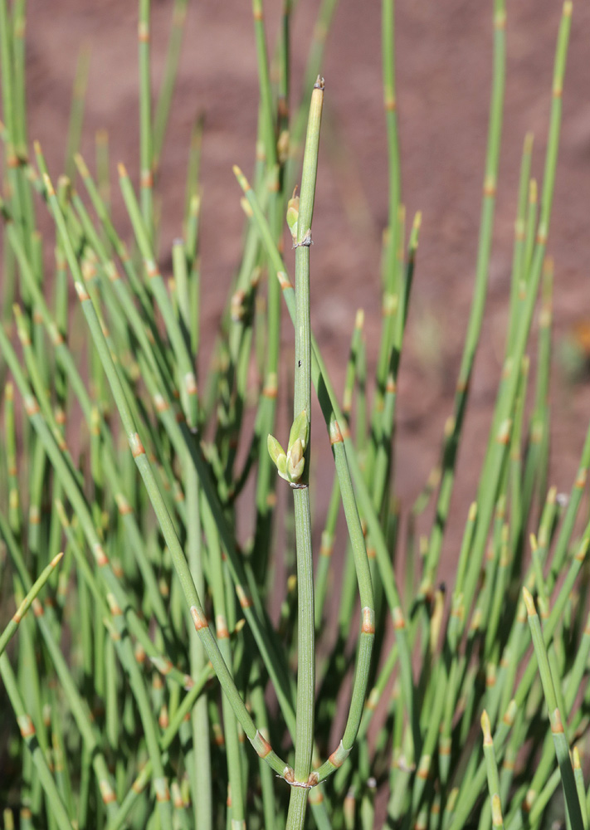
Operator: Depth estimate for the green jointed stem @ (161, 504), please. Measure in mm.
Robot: 209 mm
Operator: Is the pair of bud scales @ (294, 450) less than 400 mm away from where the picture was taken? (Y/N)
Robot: Y
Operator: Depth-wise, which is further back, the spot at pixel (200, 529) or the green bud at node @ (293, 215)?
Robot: The spot at pixel (200, 529)
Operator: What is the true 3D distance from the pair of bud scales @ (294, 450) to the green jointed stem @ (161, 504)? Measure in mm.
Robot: 33 mm
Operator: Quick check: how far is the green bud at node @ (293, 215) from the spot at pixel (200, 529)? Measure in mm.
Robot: 89 mm
